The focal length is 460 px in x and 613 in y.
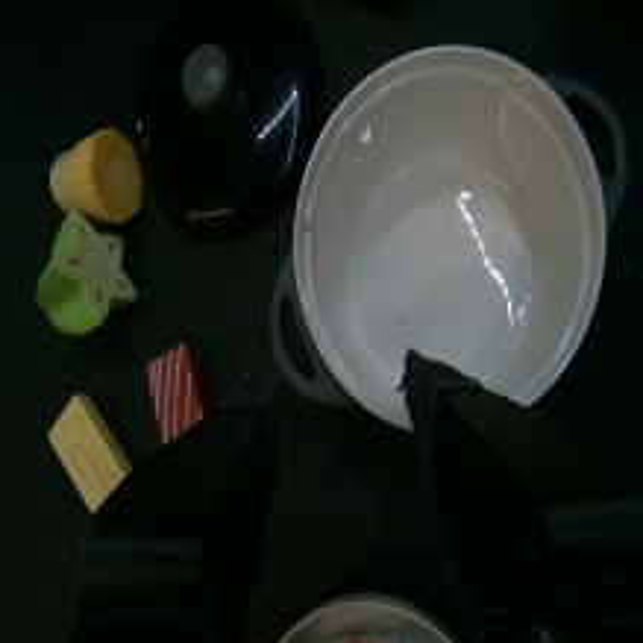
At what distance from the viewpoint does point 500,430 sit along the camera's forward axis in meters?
0.095

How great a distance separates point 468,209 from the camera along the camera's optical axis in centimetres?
23.8

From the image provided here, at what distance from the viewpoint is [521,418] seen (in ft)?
0.322

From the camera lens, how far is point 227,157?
10.42 inches

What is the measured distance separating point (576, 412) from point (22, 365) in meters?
0.326

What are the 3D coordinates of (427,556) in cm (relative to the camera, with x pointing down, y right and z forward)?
(8.6, 5.2, 22.4)

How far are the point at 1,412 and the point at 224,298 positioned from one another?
0.161 metres

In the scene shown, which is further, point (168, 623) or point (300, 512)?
point (300, 512)

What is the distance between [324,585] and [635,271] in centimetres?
19.4

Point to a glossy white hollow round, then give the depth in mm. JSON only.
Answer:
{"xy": [459, 201], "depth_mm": 239}

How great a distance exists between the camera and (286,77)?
0.869ft

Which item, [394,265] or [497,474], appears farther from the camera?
[394,265]

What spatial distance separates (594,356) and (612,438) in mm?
30

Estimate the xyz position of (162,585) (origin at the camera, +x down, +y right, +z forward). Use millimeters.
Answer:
(30, -24, 70)

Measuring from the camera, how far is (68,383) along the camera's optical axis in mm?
285

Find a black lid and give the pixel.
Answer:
(224, 98)

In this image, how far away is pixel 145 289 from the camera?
11.16 inches

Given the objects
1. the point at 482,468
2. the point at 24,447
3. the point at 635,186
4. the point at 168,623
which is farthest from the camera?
the point at 24,447

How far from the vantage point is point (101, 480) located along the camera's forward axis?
0.253 meters
